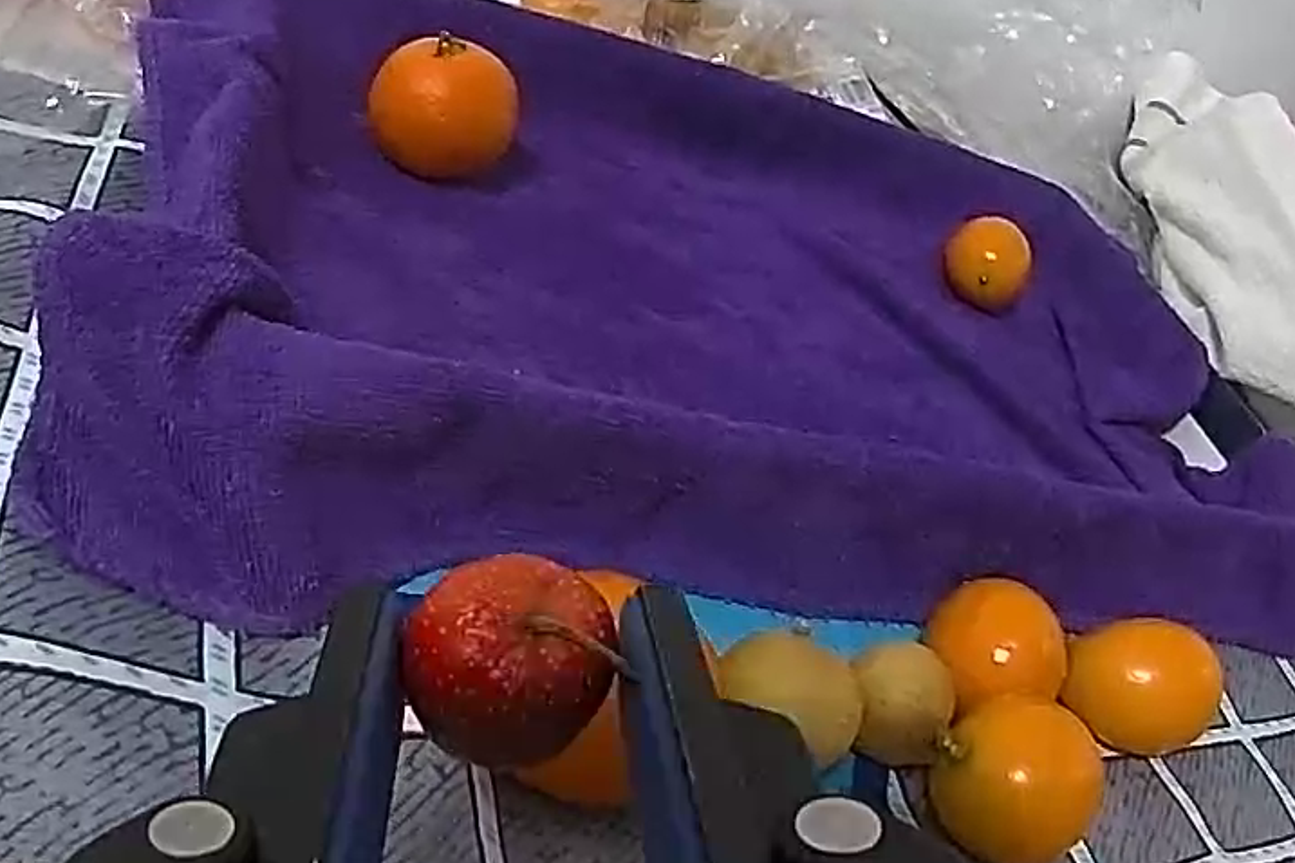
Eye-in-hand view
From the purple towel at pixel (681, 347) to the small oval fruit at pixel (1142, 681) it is 14.2 centimetres.
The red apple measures 2.1 centimetres across.
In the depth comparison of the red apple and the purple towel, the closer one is the red apple.
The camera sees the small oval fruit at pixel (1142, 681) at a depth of 20.6 centimetres.
